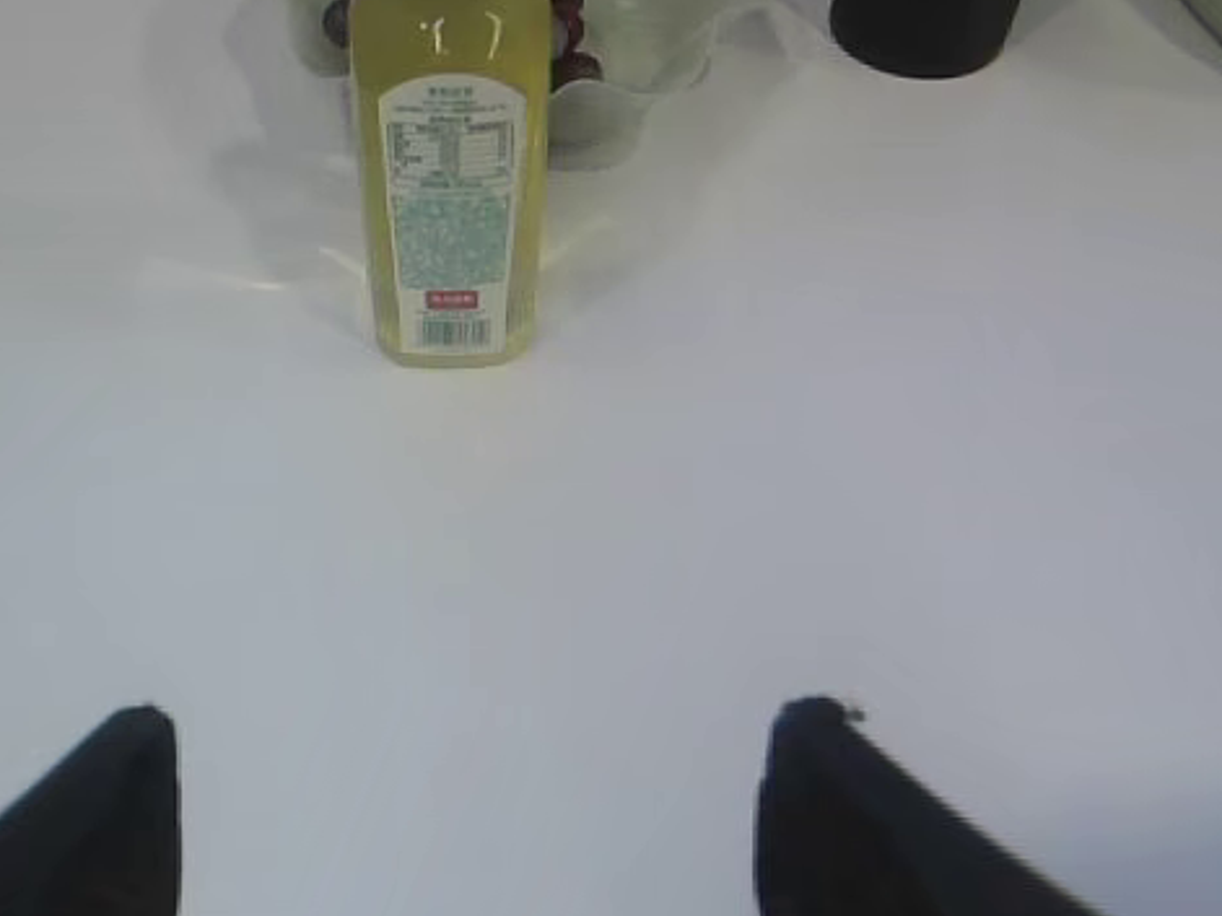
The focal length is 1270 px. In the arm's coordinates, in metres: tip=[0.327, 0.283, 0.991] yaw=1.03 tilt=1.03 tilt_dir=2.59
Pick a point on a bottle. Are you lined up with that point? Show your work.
Bottle: pixel (447, 136)
Where the gripper would land if it went straight down: below the image
Error right in the image ≈ -0.002 m
Error up in the image ≈ 0.264 m
Image right, in the arm's axes = (cos(yaw), sin(yaw)) = (cos(1.03), sin(1.03)) = (0.515, 0.857)
Image up, in the arm's axes = (-sin(yaw), cos(yaw)) = (-0.857, 0.515)
Move = error right × image right + error up × image up = -0.002 × (0.515, 0.857) + 0.264 × (-0.857, 0.515) = (-0.227, 0.134) m
New position = tip + move = (0.327, 0.283) + (-0.227, 0.134) = (0.100, 0.417) m
Length of the move = √((-0.227)² + 0.134²) = 0.264 m
Lined up (within 0.02 m)? 0.264 ≥ 0.02, so no
